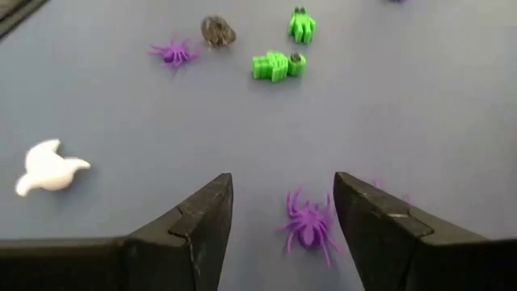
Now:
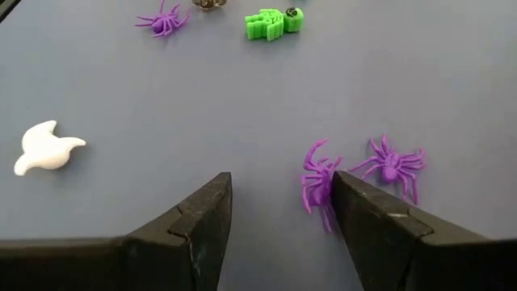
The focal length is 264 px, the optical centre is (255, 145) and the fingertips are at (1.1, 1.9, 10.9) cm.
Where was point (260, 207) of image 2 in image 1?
[250, 243]
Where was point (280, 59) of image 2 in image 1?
[282, 98]
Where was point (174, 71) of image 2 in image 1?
[182, 101]
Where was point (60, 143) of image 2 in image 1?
[64, 164]
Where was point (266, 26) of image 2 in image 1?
[272, 68]
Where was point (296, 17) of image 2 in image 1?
[299, 63]
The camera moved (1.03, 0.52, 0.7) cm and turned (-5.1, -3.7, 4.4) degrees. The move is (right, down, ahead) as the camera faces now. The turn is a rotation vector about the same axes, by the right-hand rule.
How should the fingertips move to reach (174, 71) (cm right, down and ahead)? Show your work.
Same point in image 1: (182, 101)
Lens distortion: small
Without the rotation = (182, 101) rotated by (5.1, 3.7, -4.4) degrees = (195, 82)
Shift in x = 195 - 174 = 21 px
Pixels from centre = 195 - 255 = -60 px
Depth = (focal length * move right - pixels from centre * move ahead) / shift = (264 * 1.03 - (-60) * 0.7) / 21 = (271.92 - (-42)) / 21 = 313.92 / 21 = 14.9 cm
Right of the camera = (x - centre x) * depth / focal length = (174 - 255) * 14.9 / 264 = -4.6 cm
Down from the camera = (y - centre y) * depth / focal length = (71 - 145) * 14.9 / 264 = -4.2 cm
From the fingertips = (right, down, depth) - fingertips = (-4.6, -4.2, 14.9) - (1.1, 1.9, 10.9) = (-5.7, -6.1, 4.0) cm
Between the fingers? no
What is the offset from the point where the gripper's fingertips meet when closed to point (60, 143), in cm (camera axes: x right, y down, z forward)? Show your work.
Same point in image 1: (64, 164)
Lens distortion: small
Without the rotation = (64, 164) rotated by (5.1, 3.7, -4.4) degrees = (91, 153)
Shift in x = 91 - 60 = 31 px
Pixels from centre = 91 - 255 = -164 px
Depth = (focal length * move right - pixels from centre * move ahead) / shift = (264 * 1.03 - (-164) * 0.7) / 31 = (271.92 - (-114.8)) / 31 = 386.72 / 31 = 12.5 cm
Right of the camera: about -9.4 cm
Down from the camera: about -0.1 cm
From the fingertips = (right, down, depth) - fingertips = (-9.4, -0.1, 12.5) - (1.1, 1.9, 10.9) = (-10.5, -2.0, 1.6) cm
Between the fingers? no
